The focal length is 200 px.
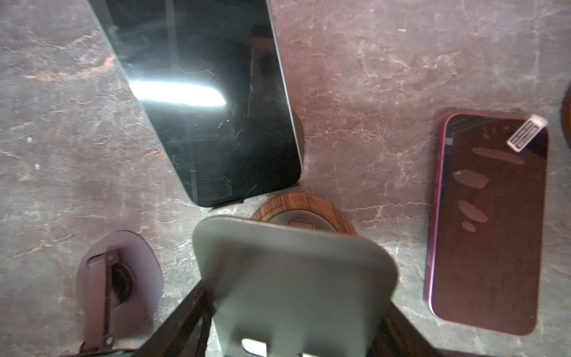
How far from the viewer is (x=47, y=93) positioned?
0.21 metres

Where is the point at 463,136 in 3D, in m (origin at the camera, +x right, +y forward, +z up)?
(0.139, 0.153, 0.026)

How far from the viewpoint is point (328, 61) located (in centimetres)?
18.1

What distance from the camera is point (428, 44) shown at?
17.3cm

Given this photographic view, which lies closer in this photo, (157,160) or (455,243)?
(455,243)

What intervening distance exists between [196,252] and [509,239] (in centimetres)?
20.9

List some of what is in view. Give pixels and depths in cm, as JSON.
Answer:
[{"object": "pink phone", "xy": [485, 222], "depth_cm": 14.7}]

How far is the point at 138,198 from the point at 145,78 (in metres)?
0.14

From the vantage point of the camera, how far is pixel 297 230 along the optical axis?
57mm

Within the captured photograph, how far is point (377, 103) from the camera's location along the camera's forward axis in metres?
0.17

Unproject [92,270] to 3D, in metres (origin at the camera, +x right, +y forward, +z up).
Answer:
(-0.160, 0.169, -0.077)

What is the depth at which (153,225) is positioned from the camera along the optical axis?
0.18 meters

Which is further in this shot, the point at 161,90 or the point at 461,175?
the point at 461,175

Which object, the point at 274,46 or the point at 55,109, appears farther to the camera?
the point at 55,109

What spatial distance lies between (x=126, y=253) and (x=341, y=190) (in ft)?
0.66

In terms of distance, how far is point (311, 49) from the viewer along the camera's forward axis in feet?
0.60

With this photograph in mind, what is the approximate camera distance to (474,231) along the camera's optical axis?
14.8 cm

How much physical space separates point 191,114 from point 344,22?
0.544 feet
